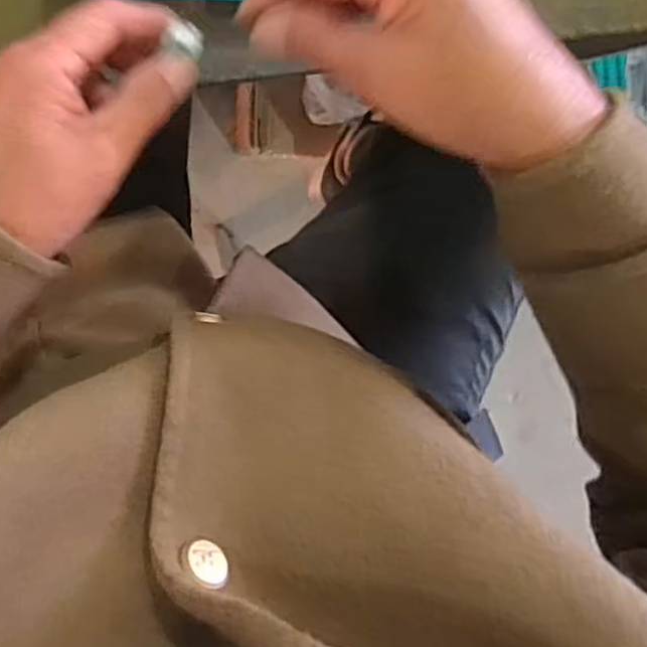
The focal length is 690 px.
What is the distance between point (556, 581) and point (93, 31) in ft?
0.77

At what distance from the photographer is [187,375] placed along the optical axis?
0.854ft

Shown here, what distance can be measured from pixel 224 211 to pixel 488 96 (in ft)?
2.75

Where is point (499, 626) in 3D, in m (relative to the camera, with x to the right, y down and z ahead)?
(0.041, 0.077, 0.219)

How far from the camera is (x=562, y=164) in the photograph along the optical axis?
256mm

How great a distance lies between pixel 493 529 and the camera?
0.23 meters

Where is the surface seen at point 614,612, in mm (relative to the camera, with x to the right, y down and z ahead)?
(69, 71, 220)

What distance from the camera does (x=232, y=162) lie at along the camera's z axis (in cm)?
103.5

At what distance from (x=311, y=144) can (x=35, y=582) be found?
2.437ft

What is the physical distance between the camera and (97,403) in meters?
0.24

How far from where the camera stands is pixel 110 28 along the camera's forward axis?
9.87 inches

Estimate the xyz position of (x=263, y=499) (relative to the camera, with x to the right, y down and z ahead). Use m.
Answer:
(-0.024, 0.056, 0.245)

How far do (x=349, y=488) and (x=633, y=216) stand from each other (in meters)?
0.13

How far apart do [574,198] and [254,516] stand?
154mm

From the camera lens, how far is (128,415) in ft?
0.81

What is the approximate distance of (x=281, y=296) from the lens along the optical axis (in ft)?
1.42

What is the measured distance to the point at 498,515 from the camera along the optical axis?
0.24 meters
